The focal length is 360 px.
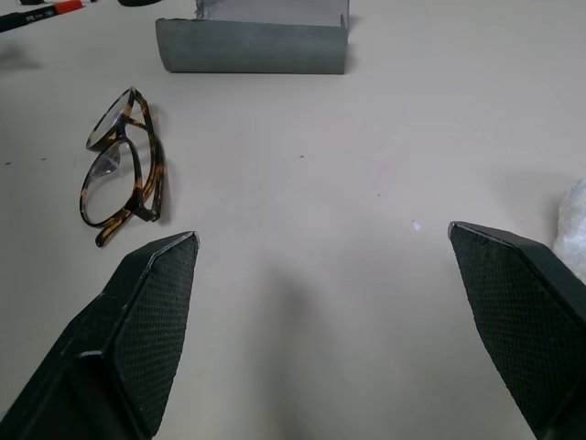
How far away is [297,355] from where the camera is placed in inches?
5.67

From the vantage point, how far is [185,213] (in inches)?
8.05

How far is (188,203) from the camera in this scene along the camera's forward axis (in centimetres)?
20.9

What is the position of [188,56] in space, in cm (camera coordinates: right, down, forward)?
(-8.1, -13.2, 29.6)

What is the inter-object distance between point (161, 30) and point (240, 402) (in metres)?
0.274

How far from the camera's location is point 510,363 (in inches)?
2.89

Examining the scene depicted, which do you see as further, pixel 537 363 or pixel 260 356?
pixel 260 356

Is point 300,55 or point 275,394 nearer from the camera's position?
point 275,394

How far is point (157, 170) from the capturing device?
0.215 m

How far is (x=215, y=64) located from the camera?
30.1 centimetres

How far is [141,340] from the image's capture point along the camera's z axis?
64 millimetres

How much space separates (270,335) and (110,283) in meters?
0.094

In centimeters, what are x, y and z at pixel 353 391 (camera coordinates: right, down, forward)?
(2.4, 6.3, 13.0)

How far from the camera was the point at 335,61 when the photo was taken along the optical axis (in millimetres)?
291

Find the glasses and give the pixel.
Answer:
(123,167)

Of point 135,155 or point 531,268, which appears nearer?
point 531,268

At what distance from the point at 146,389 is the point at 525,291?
0.073 m
